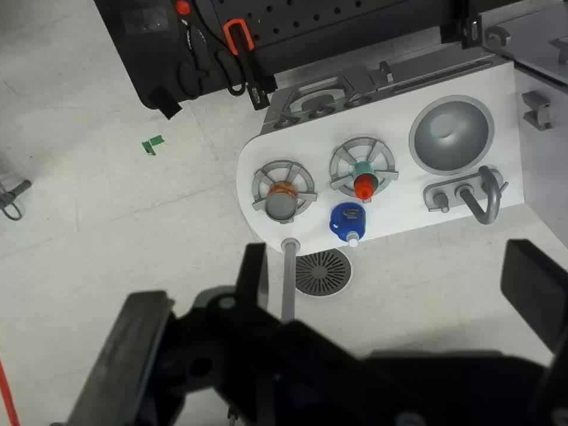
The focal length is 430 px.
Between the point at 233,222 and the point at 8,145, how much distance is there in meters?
0.730

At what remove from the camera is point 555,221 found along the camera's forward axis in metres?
0.794

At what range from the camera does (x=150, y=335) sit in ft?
0.334

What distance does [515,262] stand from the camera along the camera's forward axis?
14.9 centimetres

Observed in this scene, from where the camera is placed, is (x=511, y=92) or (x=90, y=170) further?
(x=90, y=170)

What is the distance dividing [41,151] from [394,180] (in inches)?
44.02

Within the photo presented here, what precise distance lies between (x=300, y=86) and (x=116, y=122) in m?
0.602

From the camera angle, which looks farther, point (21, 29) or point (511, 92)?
point (21, 29)

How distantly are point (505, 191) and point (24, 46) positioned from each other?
131.6 cm

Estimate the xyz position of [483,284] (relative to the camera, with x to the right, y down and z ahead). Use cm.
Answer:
(74.0, 26.7, 156.6)

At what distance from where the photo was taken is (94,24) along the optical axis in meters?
1.217

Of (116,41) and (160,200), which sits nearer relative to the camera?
(116,41)

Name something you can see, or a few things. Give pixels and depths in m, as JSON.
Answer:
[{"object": "nozzle", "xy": [493, 198], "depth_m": 0.807}]

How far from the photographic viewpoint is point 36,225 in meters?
1.541

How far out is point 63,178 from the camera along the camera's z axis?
144.9 centimetres

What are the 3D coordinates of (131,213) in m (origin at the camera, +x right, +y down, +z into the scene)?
(-0.512, 0.001, 1.495)

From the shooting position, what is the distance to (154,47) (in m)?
0.569

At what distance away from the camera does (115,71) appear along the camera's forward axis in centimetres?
127.3
